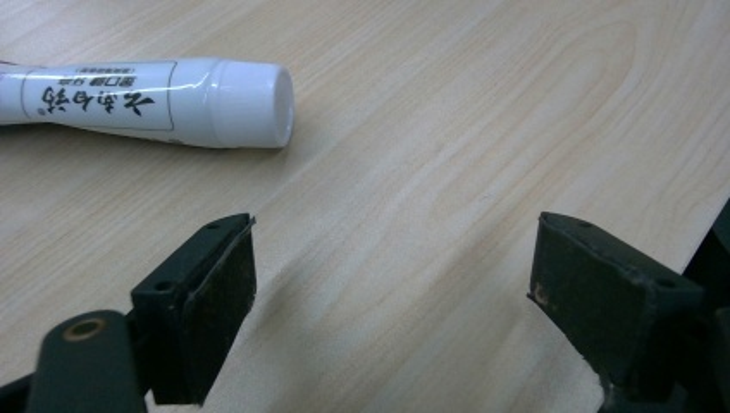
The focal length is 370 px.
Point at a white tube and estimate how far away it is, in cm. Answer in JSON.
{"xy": [198, 102], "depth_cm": 11.2}
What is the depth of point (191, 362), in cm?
6.4
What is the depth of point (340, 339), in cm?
10.6
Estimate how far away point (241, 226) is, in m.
0.09
